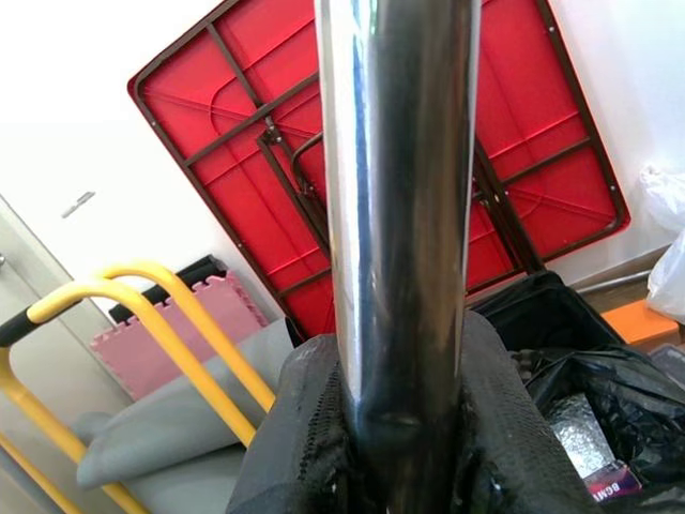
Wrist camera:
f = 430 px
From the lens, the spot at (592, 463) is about 25.4 in away.
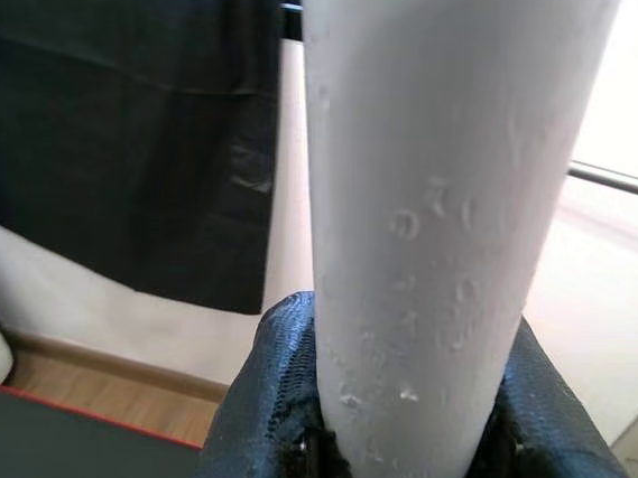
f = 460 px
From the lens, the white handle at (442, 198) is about 2.0 in away.
